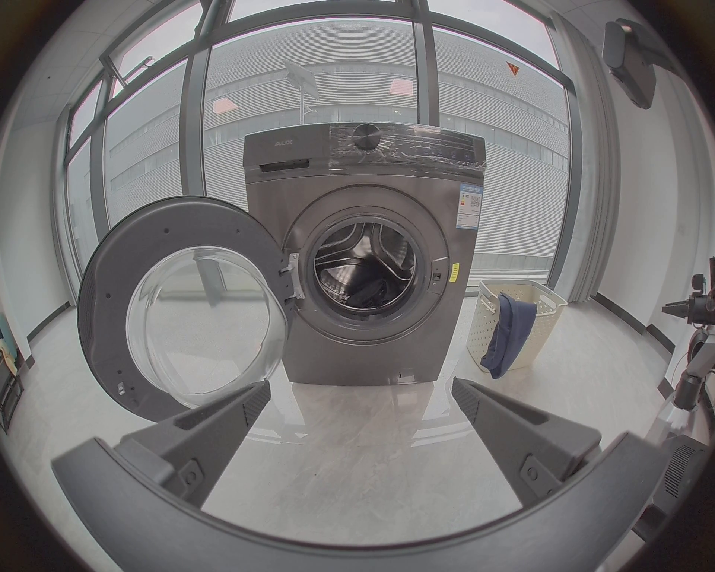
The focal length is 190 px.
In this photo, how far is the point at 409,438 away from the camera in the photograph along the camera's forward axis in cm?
50.4

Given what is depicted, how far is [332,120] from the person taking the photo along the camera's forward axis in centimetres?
90.1

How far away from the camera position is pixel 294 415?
0.58 m

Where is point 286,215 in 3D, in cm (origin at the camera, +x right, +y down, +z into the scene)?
(-17.0, -16.7, 43.1)

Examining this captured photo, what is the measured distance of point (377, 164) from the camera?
37.7cm

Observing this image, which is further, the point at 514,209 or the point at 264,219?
the point at 514,209

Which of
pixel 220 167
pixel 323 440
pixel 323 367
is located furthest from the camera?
pixel 220 167

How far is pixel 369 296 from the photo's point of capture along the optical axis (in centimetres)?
66.5

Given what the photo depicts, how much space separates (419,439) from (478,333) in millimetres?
512

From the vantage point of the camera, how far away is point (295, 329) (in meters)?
0.57

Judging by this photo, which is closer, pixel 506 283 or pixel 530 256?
pixel 506 283

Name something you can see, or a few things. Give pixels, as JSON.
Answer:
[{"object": "broad curved band", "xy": [358, 552]}, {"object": "round recessed screw", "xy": [191, 475]}]

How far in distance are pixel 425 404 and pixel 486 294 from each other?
490 millimetres

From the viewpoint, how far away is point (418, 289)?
20.37 inches

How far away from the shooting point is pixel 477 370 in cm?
72.8

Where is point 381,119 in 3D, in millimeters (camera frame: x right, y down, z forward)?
(141, -965, 902)

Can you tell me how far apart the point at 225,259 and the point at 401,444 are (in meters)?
0.68

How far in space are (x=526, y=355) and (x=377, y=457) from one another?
2.457 ft
